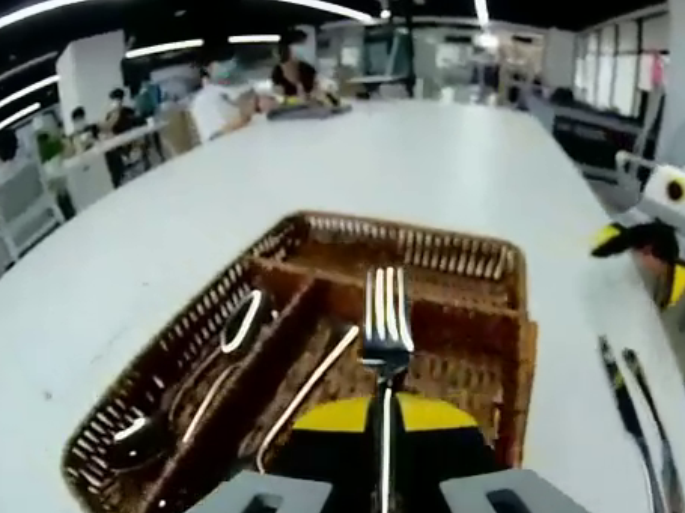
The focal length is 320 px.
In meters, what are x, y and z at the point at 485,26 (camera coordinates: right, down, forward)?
(2.158, -3.683, 3.717)

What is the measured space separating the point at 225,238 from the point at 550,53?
18.719ft

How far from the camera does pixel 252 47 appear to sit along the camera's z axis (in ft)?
12.323

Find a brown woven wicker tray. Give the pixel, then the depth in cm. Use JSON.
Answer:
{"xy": [467, 330], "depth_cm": 22.7}

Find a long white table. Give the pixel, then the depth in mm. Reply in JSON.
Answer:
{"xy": [459, 178], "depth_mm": 552}

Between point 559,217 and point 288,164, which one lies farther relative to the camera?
point 288,164

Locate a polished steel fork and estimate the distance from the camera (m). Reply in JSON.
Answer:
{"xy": [386, 330], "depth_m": 0.126}

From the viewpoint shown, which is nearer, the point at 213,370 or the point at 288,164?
the point at 213,370

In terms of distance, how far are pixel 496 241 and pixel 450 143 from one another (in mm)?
570

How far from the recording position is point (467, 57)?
405.5 centimetres

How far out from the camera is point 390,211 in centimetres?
45.2

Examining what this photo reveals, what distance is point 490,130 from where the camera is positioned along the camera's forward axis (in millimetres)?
919

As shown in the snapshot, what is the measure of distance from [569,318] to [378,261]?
0.687 ft

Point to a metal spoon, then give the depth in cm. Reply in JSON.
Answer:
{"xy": [164, 409], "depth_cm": 20.4}

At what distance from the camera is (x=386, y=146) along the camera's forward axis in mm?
756

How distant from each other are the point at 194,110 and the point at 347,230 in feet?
4.438

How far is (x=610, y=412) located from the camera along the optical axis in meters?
0.158

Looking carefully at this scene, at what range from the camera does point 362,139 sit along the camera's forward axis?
0.835 metres

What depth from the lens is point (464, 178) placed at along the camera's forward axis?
21.65 inches

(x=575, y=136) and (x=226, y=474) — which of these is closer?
(x=226, y=474)

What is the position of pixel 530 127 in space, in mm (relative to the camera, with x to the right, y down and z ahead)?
(710, -505, 1001)
